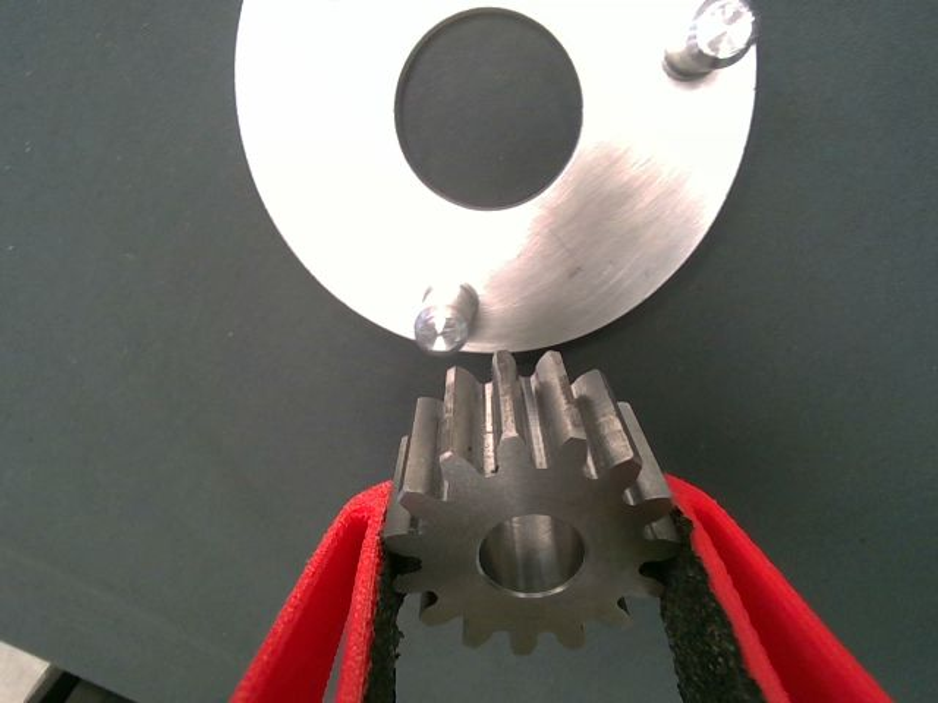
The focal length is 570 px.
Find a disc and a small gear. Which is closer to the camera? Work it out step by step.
Disc: at (562, 262), depth ≈ 16.0 cm
Small gear: at (532, 504), depth ≈ 7.4 cm
Compare the depths: 7.4 < 16.0
Closer: small gear
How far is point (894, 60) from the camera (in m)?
0.142
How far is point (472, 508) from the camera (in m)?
0.074
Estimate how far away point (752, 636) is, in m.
0.064
